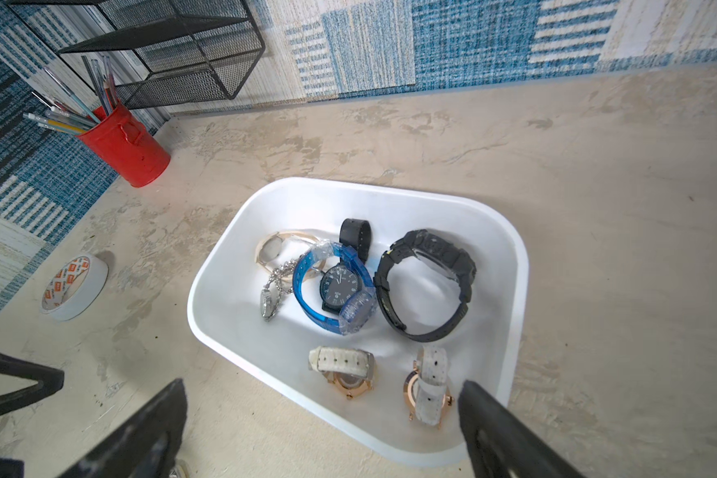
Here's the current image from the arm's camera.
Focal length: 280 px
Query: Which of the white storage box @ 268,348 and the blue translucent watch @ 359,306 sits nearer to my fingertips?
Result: the blue translucent watch
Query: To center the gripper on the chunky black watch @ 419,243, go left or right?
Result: right
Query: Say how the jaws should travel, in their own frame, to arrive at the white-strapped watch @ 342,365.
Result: right: 1.2 centimetres, down: 5.7 centimetres and forward: 6.5 centimetres
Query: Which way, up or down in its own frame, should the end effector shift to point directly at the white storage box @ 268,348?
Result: down
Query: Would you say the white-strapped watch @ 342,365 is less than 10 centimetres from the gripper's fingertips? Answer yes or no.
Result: yes
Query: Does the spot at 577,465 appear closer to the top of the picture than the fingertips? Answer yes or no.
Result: no
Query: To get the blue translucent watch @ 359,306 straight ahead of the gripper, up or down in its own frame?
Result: down
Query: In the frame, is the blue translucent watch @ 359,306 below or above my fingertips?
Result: above
